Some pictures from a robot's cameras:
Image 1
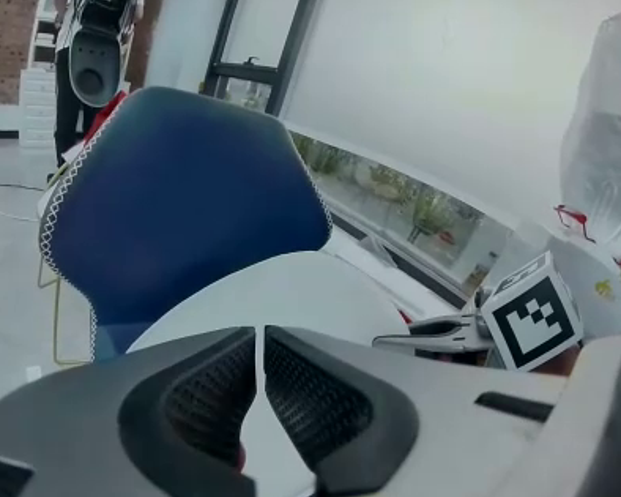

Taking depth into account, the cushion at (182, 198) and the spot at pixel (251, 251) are sixteen centimetres apart.
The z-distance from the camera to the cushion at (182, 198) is twenty-nine centimetres.
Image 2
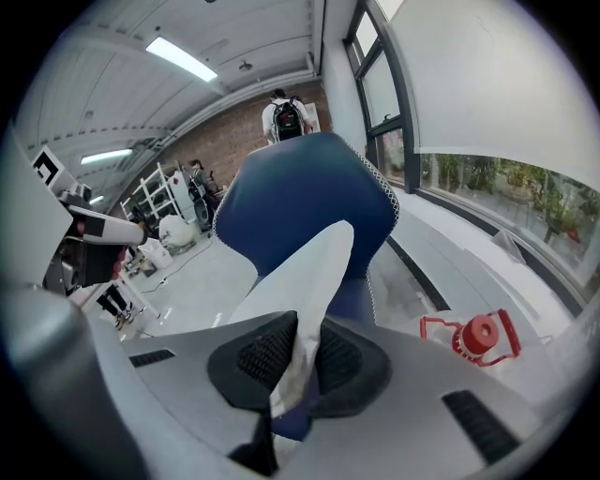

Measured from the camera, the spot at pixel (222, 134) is two hundred sixty-eight centimetres away.
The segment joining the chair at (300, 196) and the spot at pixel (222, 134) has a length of three hundred ninety-four centimetres.
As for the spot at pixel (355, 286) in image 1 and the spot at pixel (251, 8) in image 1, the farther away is the spot at pixel (251, 8) in image 1.
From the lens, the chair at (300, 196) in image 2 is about thirty-one centimetres away.
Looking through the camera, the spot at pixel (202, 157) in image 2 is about two hundred ninety-three centimetres away.
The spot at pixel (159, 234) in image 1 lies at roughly twenty-nine centimetres from the camera.
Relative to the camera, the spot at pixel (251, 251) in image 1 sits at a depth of forty-one centimetres.
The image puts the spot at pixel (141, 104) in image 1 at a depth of twenty-two centimetres.
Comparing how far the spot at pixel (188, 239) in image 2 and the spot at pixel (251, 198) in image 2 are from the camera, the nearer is the spot at pixel (251, 198) in image 2.
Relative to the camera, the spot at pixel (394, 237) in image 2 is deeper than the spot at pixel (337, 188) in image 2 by eighty-three centimetres.
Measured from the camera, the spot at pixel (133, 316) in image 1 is thirty-four centimetres away.
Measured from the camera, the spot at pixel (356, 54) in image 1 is one hundred thirteen centimetres away.
